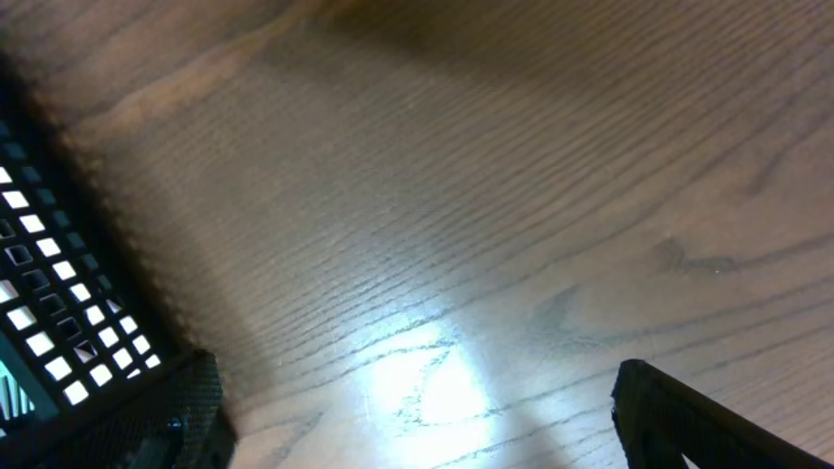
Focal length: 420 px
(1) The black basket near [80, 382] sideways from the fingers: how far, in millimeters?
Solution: left 137 mm
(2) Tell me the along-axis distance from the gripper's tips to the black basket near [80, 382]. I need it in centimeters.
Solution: about 5.8 cm
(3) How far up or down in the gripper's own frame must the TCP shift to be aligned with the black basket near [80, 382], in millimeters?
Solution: down 56 mm
